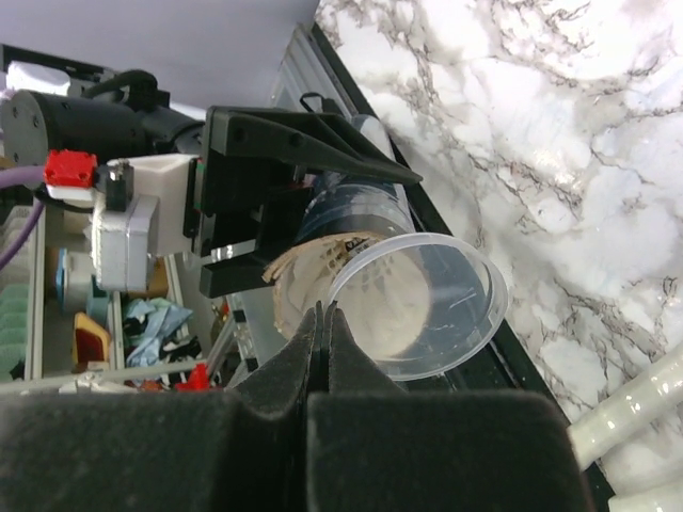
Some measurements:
Along the optical axis, what's the offset from the spot at pixel <432, 260> to the spot at pixel <628, 481>? (in metres) Roughly is fine.
=> 0.13 m.
Find the depth of the spot at pixel <69, 317>. (in metres) Roughly is fine.
=> 2.10 m.
Which of the spot at pixel <66, 72> and the spot at pixel <207, 382> is at the greater distance from the camera?
=> The spot at pixel <207, 382>.
The spot at pixel <66, 72> and the spot at pixel <8, 140>: distance? (in metres) Roughly is fine.
=> 0.29 m.
Work out how far the spot at pixel <8, 140> is from the camera's viewpoint. (in metres) Roughly is fine.
=> 0.25 m.
Depth of the spot at pixel <364, 237> from the viewer? (in metres) Roughly is fine.
=> 0.18 m.
